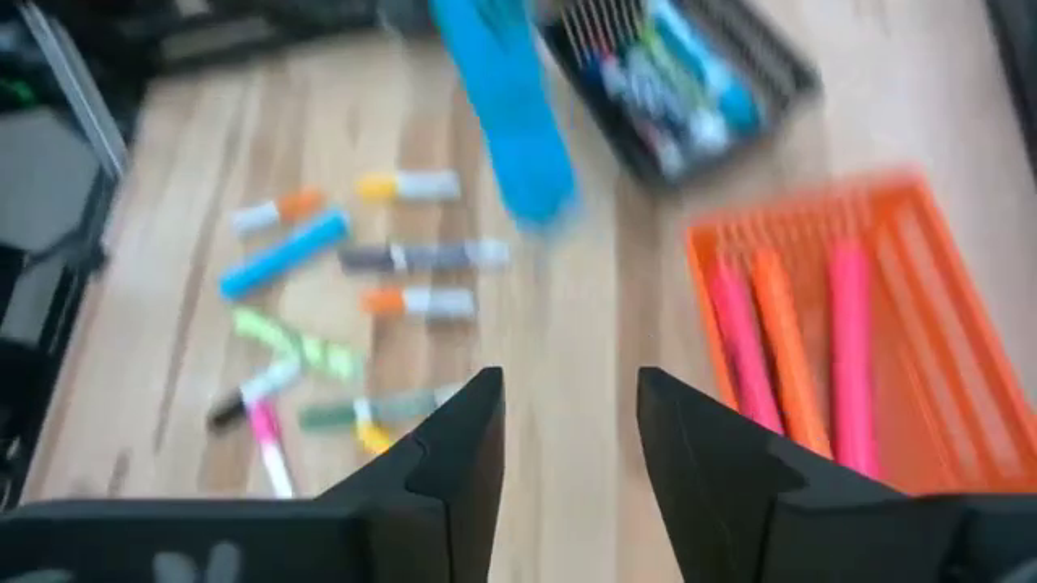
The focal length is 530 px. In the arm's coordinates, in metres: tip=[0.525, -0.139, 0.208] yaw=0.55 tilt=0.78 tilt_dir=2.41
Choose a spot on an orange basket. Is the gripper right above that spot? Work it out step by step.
Orange basket: at (956, 436)
Where the gripper would land: (641, 458)
Offset right in the image: about 0.147 m
Offset up in the image: about 0.005 m
Image right, in the arm's axes = (cos(yaw), sin(yaw)) = (cos(0.55), sin(0.55)) = (0.853, 0.523)
Image up, in the arm's axes = (-sin(yaw), cos(yaw)) = (-0.523, 0.853)
Move = offset right * image right + offset up * image up = 0.147 * (0.853, 0.523) + 0.005 * (-0.523, 0.853) = (0.123, 0.081) m
Target = tip + move = (0.525, -0.139) + (0.123, 0.081) = (0.648, -0.058) m
Distance to move = sqrt(0.123^2 + 0.081^2) = 0.147 m
Lined up (within 0.02 m)? 0.147 >= 0.02, so no
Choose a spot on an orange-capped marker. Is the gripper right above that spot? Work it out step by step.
Orange-capped marker: at (430, 302)
Where the gripper would land: (641, 458)
Offset right in the image: about -0.133 m
Offset up in the image: about 0.106 m
Image right, in the arm's axes = (cos(yaw), sin(yaw)) = (cos(0.55), sin(0.55)) = (0.853, 0.523)
Image up, in the arm's axes = (-sin(yaw), cos(yaw)) = (-0.523, 0.853)
Move = offset right * image right + offset up * image up = -0.133 * (0.853, 0.523) + 0.106 * (-0.523, 0.853) = (-0.169, 0.021) m
Target = tip + move = (0.525, -0.139) + (-0.169, 0.021) = (0.356, -0.118) m
Distance to move = sqrt((-0.169)^2 + 0.021^2) = 0.170 m
Lined up (within 0.02 m)? 0.170 >= 0.02, so no
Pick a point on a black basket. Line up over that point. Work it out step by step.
Black basket: at (780, 75)
Where the gripper would land: (641, 458)
Offset right in the image: about 0.100 m
Offset up in the image: about 0.206 m
Image right, in the arm's axes = (cos(yaw), sin(yaw)) = (cos(0.55), sin(0.55)) = (0.853, 0.523)
Image up, in the arm's axes = (-sin(yaw), cos(yaw)) = (-0.523, 0.853)
Move = offset right * image right + offset up * image up = 0.100 * (0.853, 0.523) + 0.206 * (-0.523, 0.853) = (-0.022, 0.228) m
Target = tip + move = (0.525, -0.139) + (-0.022, 0.228) = (0.503, 0.089) m
Distance to move = sqrt((-0.022)^2 + 0.228^2) = 0.229 m
Lined up already (within 0.02 m)? 0.229 >= 0.02, so no
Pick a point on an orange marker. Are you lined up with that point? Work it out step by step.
Orange marker: at (297, 204)
Where the gripper would land: (641, 458)
Offset right in the image: about -0.258 m
Offset up in the image: about 0.204 m
Image right, in the arm's axes = (cos(yaw), sin(yaw)) = (cos(0.55), sin(0.55)) = (0.853, 0.523)
Image up, in the arm's axes = (-sin(yaw), cos(yaw)) = (-0.523, 0.853)
Move = offset right * image right + offset up * image up = -0.258 * (0.853, 0.523) + 0.204 * (-0.523, 0.853) = (-0.327, 0.039) m
Target = tip + move = (0.525, -0.139) + (-0.327, 0.039) = (0.198, -0.100) m
Distance to move = sqrt((-0.327)^2 + 0.039^2) = 0.329 m
Lined up (within 0.02 m)? 0.329 >= 0.02, so no
